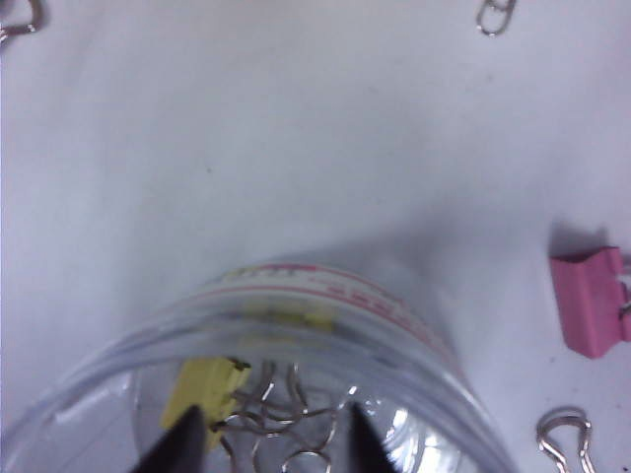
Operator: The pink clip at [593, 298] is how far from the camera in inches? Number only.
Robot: 4.4
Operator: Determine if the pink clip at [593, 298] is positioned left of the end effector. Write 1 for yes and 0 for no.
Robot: 0
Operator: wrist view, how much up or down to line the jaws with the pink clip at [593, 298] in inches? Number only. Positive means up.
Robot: 0.4
